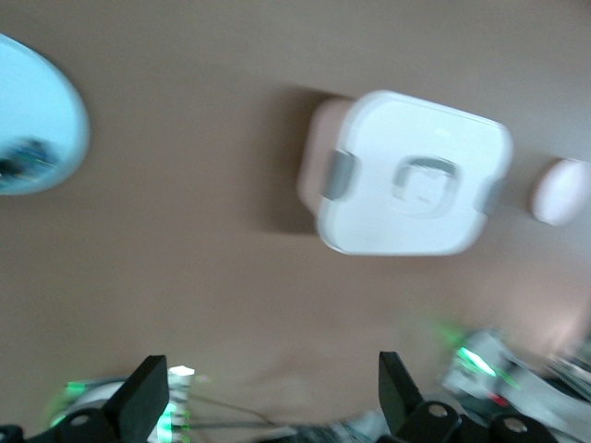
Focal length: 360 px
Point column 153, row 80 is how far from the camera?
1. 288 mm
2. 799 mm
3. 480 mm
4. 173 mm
3.
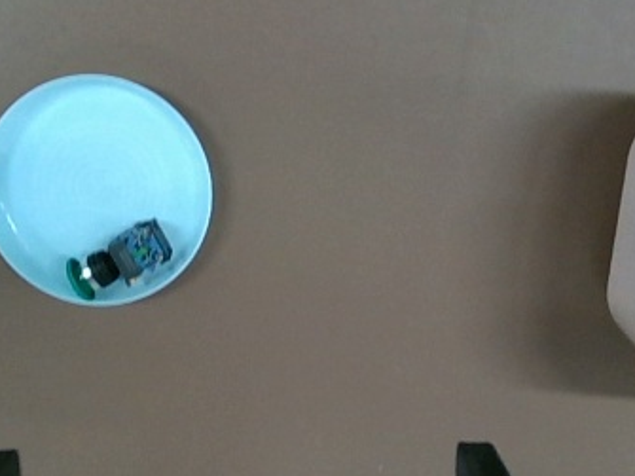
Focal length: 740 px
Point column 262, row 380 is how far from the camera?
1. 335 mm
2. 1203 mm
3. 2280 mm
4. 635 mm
4.
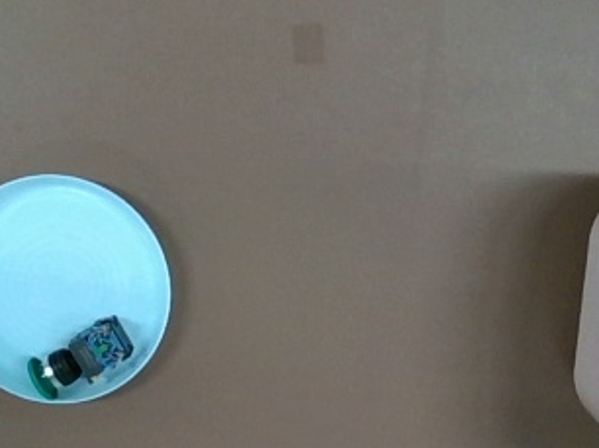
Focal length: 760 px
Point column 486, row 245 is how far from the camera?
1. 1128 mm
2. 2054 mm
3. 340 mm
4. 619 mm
4.
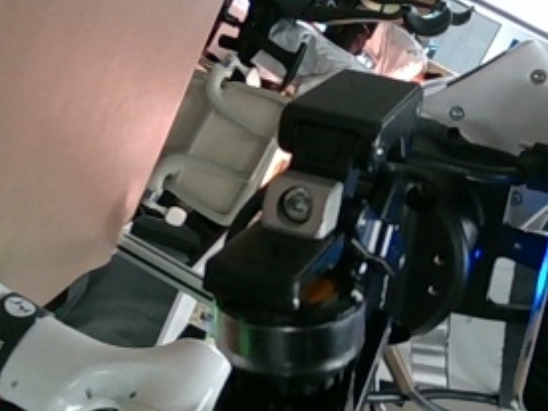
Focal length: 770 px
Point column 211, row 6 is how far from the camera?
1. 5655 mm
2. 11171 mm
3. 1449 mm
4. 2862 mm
3.
